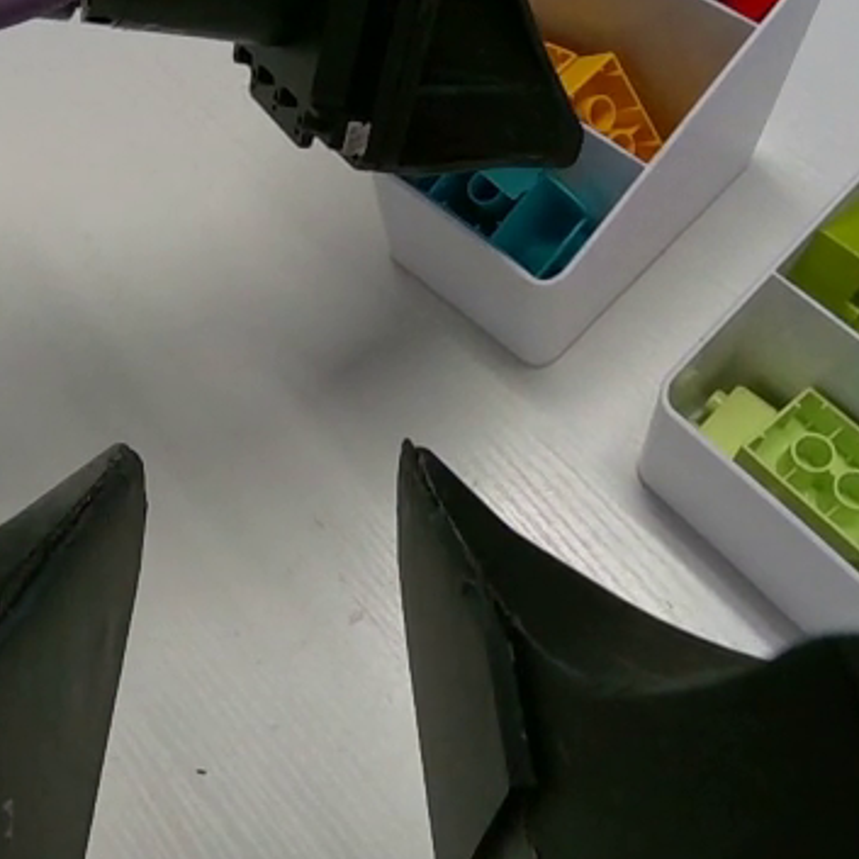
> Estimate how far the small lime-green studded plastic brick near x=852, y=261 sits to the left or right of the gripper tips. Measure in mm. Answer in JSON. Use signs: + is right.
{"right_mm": 170}
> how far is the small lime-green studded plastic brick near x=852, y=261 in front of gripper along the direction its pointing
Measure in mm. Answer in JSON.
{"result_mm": 124}
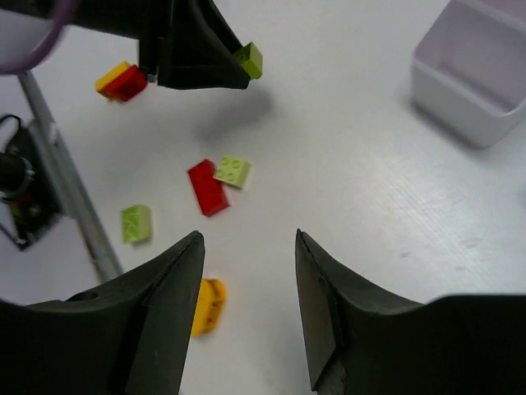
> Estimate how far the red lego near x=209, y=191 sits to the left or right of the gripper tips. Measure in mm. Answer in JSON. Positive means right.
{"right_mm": -59}
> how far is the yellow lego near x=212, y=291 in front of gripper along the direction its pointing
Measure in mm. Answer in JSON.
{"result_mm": 61}
